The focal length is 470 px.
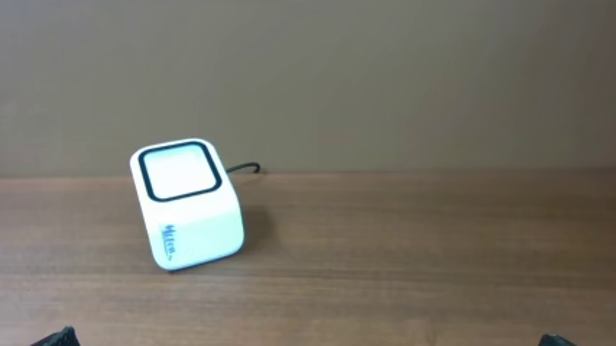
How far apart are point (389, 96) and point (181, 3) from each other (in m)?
0.274

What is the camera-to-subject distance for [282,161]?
2.086 ft

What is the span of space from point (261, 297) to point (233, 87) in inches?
11.61

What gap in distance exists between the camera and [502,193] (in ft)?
1.823

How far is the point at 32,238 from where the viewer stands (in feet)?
1.689

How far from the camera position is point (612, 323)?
0.355 m

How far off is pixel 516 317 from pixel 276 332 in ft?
0.624

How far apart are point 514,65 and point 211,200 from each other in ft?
1.270

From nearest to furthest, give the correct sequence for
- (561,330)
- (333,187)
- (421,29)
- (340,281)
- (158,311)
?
(561,330) → (158,311) → (340,281) → (421,29) → (333,187)

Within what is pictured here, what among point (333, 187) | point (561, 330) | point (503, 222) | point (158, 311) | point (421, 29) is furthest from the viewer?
point (333, 187)

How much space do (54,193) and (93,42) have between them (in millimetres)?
204

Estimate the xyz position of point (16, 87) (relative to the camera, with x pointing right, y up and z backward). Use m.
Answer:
(-0.387, 0.113, -0.620)

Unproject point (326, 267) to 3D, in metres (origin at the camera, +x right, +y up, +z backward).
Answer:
(0.017, -0.089, -0.440)

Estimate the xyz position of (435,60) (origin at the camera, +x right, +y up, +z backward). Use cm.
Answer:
(15.3, 13.4, -56.4)

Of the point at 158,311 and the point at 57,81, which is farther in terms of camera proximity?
the point at 57,81

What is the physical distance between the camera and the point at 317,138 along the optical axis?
0.618 metres

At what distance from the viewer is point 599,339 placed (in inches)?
13.41

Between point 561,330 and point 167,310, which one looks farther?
point 167,310

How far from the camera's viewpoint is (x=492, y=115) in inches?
23.12

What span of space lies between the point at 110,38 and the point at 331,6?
0.276m

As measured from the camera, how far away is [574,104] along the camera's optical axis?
57.4 centimetres

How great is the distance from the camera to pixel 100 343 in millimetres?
362

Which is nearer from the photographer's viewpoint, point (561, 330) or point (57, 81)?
point (561, 330)
